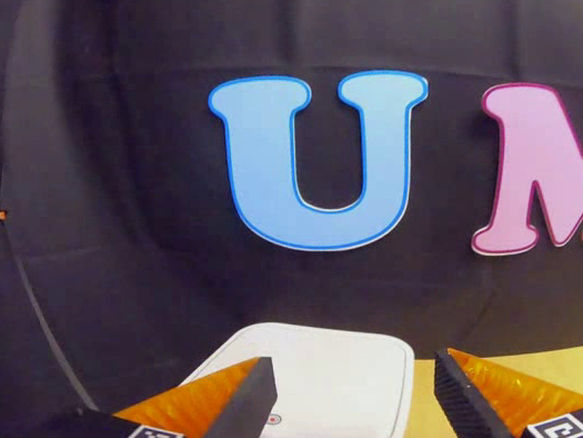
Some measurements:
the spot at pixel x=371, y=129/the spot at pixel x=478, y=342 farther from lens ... spot at pixel x=478, y=342
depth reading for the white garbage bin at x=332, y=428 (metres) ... 0.24
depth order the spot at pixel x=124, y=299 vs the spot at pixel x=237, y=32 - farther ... spot at pixel x=124, y=299
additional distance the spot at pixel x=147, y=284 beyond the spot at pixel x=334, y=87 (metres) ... 0.22
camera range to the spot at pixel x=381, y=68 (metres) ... 0.47
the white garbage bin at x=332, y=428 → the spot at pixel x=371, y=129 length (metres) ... 0.44
